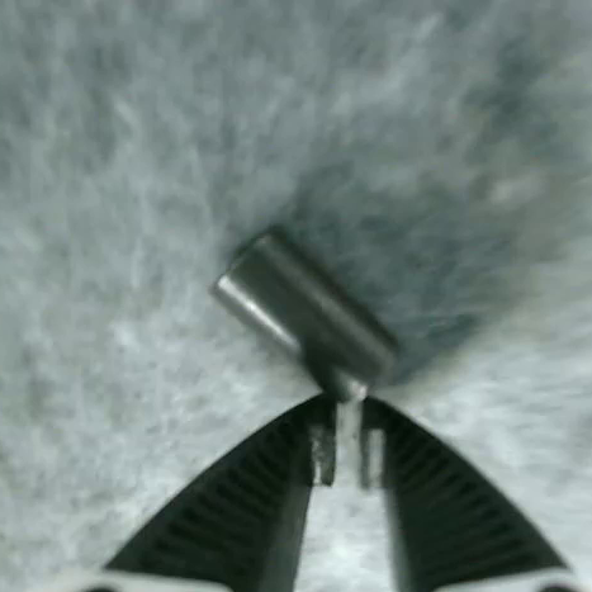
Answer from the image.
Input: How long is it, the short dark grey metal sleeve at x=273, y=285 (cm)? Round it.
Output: 4
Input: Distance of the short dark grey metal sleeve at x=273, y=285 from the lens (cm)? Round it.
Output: 11
